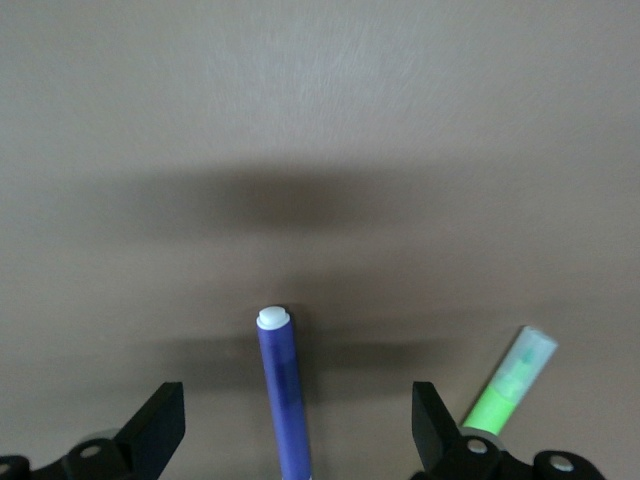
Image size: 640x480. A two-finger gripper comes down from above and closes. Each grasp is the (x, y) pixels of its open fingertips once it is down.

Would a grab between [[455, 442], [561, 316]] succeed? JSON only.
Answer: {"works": true}

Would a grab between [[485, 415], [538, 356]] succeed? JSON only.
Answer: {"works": false, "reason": "too_narrow"}

